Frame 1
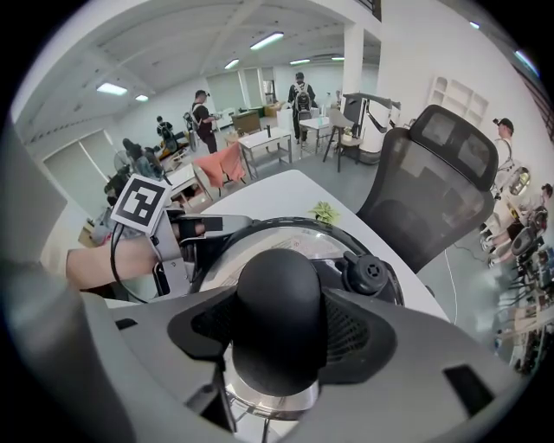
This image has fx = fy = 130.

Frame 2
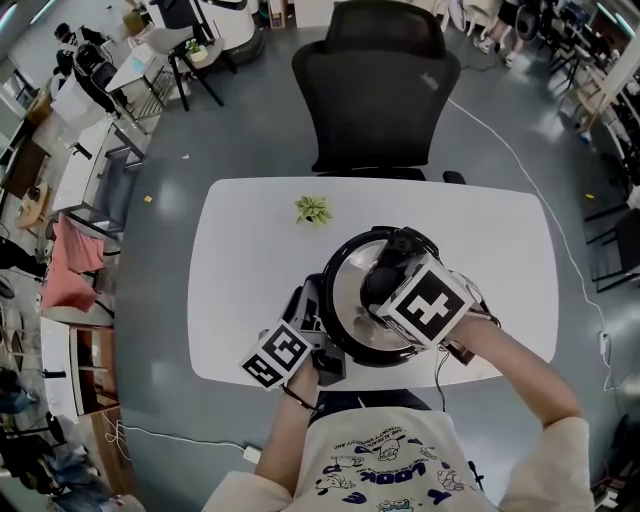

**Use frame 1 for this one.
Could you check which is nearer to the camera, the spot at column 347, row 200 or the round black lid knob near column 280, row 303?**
The round black lid knob near column 280, row 303

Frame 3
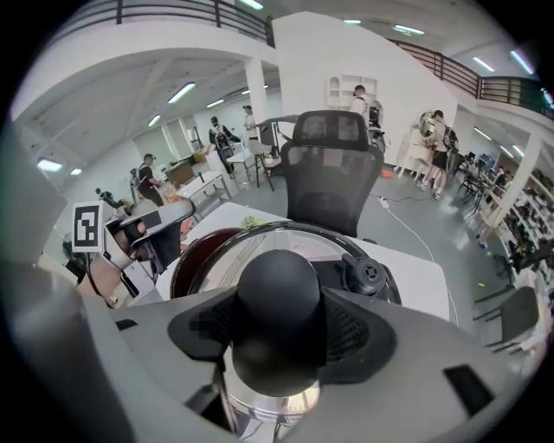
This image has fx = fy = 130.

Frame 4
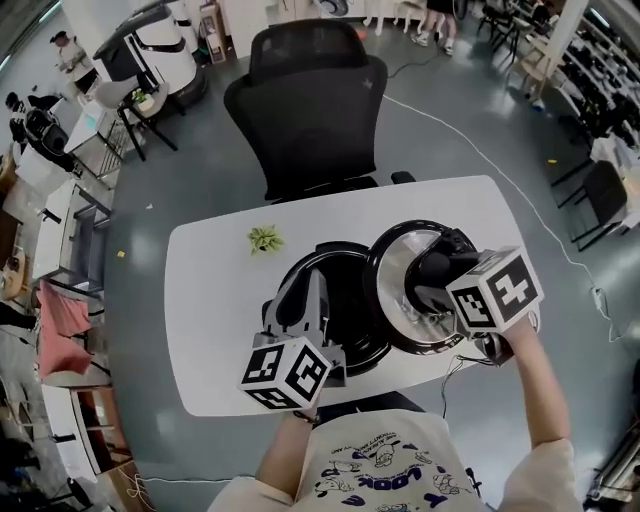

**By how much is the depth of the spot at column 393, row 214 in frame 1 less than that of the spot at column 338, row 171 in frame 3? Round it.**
0.11 m

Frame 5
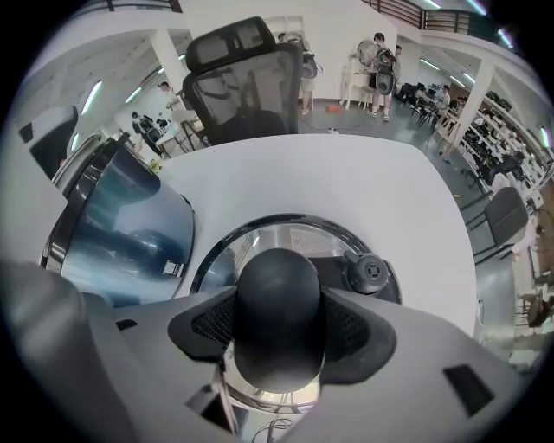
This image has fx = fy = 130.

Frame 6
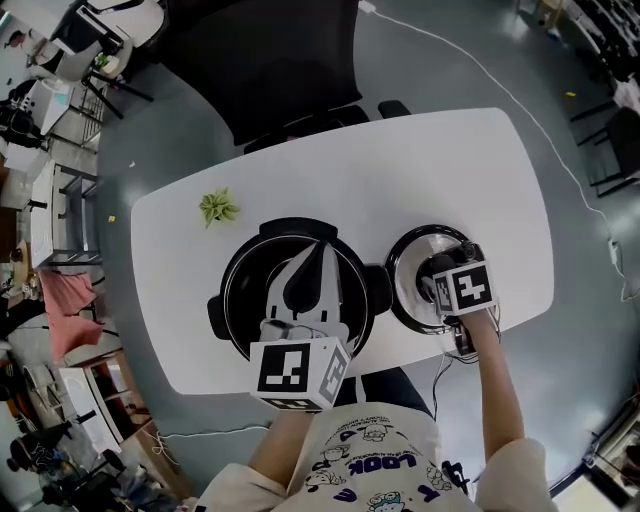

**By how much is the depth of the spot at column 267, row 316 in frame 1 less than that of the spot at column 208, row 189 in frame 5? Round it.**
0.19 m

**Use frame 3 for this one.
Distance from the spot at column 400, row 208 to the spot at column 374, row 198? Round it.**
0.43 m

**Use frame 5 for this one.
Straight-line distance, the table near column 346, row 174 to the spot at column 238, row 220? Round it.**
0.21 m

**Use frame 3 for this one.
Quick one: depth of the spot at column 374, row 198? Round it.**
1.75 m

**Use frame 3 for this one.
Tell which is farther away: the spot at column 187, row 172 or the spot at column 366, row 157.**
The spot at column 187, row 172

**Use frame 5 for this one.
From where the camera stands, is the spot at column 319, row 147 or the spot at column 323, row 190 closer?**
The spot at column 323, row 190

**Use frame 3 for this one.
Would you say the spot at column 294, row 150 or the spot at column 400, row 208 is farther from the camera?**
The spot at column 400, row 208

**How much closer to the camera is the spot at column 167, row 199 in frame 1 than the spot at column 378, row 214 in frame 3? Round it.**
1.40 m

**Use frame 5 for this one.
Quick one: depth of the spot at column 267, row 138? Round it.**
0.30 m

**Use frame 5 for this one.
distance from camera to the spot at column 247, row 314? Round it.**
0.09 m

